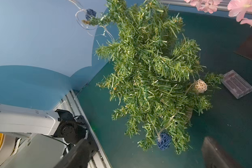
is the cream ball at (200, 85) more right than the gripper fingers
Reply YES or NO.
YES

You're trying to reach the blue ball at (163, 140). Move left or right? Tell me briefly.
My answer: right.

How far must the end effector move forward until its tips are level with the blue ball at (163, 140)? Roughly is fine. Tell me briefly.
14 cm forward.

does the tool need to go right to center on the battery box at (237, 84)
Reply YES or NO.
YES

